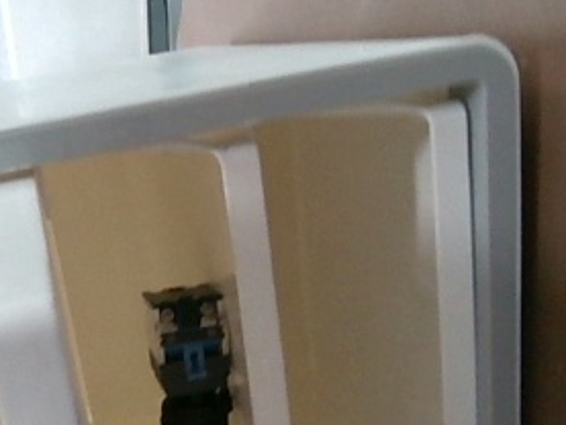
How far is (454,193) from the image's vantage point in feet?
0.874

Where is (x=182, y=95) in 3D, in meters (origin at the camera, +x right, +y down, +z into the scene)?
(-0.028, -0.033, 0.222)

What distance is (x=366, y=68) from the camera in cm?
23.9

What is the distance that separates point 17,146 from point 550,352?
0.182 metres

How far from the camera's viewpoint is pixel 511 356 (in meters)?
0.280

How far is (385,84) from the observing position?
0.795ft

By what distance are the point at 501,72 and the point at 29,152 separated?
141mm

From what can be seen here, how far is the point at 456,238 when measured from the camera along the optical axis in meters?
0.270

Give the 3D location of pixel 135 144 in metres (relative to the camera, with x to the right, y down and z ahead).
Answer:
(-0.041, -0.019, 0.219)

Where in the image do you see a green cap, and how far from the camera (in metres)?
(193,403), 0.324 metres

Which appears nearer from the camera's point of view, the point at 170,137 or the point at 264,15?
the point at 170,137

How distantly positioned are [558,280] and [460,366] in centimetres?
4.4

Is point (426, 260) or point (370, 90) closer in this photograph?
point (370, 90)

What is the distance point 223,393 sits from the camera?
0.327 m

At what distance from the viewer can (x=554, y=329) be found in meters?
0.269

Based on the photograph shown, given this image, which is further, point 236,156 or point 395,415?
point 395,415

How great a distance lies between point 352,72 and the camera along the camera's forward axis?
237 millimetres

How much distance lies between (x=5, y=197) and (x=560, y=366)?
7.18 inches
